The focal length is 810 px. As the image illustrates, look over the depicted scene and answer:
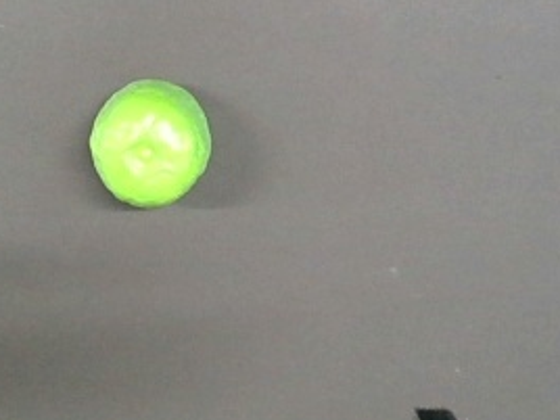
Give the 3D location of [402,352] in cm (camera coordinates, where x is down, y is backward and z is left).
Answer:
(9.6, -56.9, -8.2)

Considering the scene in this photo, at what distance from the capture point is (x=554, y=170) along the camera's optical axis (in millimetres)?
552

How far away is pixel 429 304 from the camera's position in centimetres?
56.4

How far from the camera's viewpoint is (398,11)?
52.2 cm

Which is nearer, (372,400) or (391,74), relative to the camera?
(391,74)

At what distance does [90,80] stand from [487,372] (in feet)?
1.098

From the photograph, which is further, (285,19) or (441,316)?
(441,316)

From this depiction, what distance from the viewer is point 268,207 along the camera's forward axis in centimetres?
54.2

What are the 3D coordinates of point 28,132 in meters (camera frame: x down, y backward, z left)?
(-0.051, -0.519, 0.166)

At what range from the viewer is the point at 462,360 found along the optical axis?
574 millimetres

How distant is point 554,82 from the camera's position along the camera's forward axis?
54.0 cm

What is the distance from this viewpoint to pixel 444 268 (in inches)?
22.03

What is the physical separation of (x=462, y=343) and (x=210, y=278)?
178mm

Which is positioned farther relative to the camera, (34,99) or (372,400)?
(372,400)

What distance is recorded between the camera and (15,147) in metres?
0.520

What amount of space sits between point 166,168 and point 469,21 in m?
0.223

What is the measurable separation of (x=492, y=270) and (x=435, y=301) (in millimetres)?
43
